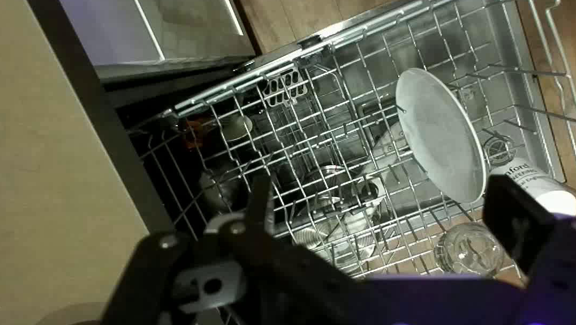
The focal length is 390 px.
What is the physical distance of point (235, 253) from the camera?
10.7 cm

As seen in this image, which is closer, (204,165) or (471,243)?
(471,243)

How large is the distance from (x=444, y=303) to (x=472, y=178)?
17.27 inches

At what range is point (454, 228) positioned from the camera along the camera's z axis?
0.530m

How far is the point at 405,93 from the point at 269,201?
1.553 feet

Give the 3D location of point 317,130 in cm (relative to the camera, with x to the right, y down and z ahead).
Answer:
(5.0, -5.4, 64.9)

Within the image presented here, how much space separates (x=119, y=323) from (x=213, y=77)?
2.317 ft

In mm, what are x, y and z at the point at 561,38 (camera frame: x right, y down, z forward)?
(784, -354, 1078)

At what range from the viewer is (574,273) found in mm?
86

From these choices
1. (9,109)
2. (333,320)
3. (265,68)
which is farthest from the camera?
(265,68)

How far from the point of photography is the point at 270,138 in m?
0.665

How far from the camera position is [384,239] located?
26.29 inches

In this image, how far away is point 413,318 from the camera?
74mm

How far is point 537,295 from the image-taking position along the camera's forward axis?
3.07 inches

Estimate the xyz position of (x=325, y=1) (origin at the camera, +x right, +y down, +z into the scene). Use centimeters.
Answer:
(11.0, -47.2, 113.6)

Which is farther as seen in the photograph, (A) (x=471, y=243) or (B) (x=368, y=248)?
(B) (x=368, y=248)

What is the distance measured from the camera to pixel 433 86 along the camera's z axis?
47.7 centimetres

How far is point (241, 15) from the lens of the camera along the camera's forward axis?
117.5 centimetres

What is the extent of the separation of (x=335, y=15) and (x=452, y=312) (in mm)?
1162

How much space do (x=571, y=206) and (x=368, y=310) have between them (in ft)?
1.884

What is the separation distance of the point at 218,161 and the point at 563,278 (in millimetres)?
614

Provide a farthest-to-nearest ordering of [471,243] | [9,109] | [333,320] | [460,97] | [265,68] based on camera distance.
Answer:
[460,97] > [471,243] > [265,68] > [9,109] > [333,320]
